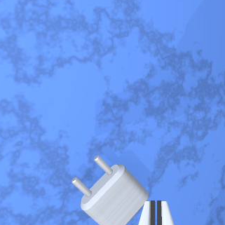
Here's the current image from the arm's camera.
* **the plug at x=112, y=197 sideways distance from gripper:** 1 inch left
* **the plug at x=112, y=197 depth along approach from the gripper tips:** 1 inch
